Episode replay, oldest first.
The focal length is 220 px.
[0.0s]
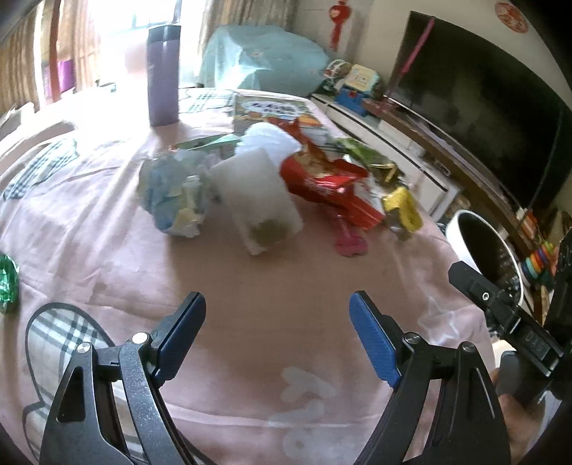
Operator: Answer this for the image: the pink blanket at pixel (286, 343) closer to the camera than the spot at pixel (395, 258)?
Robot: yes
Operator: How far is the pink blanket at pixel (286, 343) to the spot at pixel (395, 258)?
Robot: The real-world distance between the pink blanket at pixel (286, 343) and the spot at pixel (395, 258) is approximately 5.9in.
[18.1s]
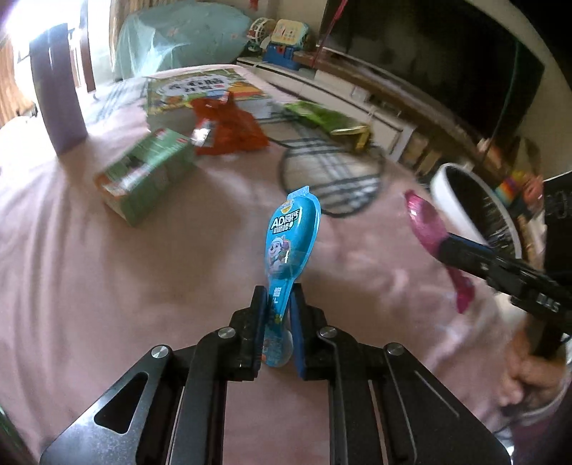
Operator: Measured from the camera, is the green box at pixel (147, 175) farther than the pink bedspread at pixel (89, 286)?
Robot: yes
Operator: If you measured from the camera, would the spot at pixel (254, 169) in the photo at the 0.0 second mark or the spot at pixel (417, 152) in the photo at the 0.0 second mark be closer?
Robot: In the depth comparison of the spot at pixel (254, 169) in the photo at the 0.0 second mark and the spot at pixel (417, 152) in the photo at the 0.0 second mark, the closer one is the spot at pixel (254, 169) in the photo at the 0.0 second mark.
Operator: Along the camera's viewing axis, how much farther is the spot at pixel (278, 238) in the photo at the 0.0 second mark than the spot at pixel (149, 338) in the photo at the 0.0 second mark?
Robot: Measured from the camera, the spot at pixel (278, 238) in the photo at the 0.0 second mark sits behind the spot at pixel (149, 338) in the photo at the 0.0 second mark by 4.2in.
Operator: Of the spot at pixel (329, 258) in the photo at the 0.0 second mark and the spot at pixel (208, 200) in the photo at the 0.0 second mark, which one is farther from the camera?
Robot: Given the spot at pixel (208, 200) in the photo at the 0.0 second mark and the spot at pixel (329, 258) in the photo at the 0.0 second mark, the farther one from the lens is the spot at pixel (329, 258) in the photo at the 0.0 second mark.
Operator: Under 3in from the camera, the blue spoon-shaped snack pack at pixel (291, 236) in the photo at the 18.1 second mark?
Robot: no
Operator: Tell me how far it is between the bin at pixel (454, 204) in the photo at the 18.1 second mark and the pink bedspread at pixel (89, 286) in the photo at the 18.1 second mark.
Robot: The 3D distance between the bin at pixel (454, 204) in the photo at the 18.1 second mark and the pink bedspread at pixel (89, 286) in the photo at the 18.1 second mark comes to 14.5in.
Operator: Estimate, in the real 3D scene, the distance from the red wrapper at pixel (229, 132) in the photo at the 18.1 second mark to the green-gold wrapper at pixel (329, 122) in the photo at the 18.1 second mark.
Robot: Measured point to point, the red wrapper at pixel (229, 132) in the photo at the 18.1 second mark and the green-gold wrapper at pixel (329, 122) in the photo at the 18.1 second mark are 5.0in apart.
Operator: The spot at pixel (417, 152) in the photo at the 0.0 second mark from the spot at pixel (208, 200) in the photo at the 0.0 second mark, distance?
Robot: The distance separating the spot at pixel (417, 152) in the photo at the 0.0 second mark and the spot at pixel (208, 200) in the photo at the 0.0 second mark is roughly 47.6in.
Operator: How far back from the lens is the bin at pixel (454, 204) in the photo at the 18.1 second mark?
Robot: From where the picture was taken, the bin at pixel (454, 204) in the photo at the 18.1 second mark is about 7.9in away.
